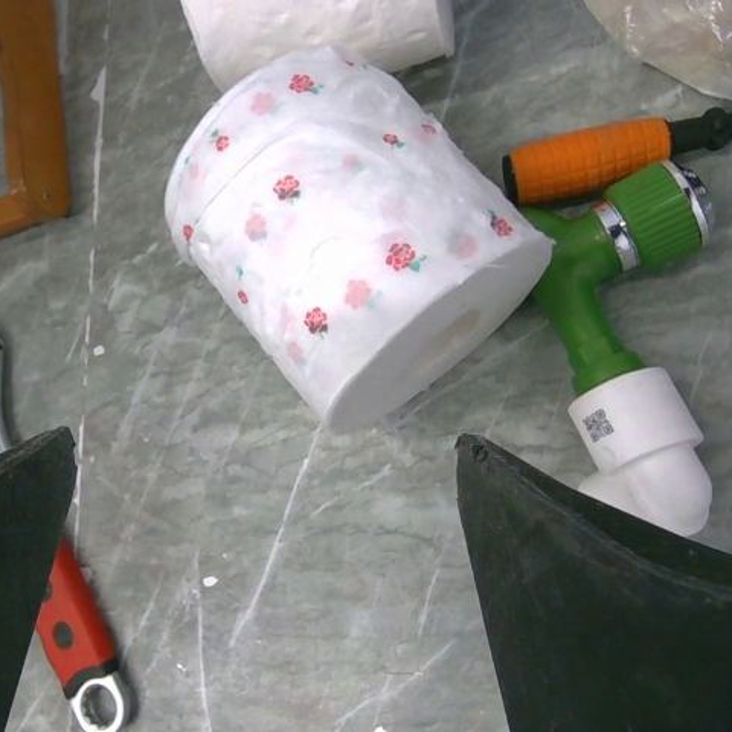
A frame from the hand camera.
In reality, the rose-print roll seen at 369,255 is 10.1 cm wide.
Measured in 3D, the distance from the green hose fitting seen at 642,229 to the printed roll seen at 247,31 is 17.9 cm.
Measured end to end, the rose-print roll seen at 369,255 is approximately 14.1 cm.
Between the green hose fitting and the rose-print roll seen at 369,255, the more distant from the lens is the green hose fitting.
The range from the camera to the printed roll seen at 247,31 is 27.8 cm.
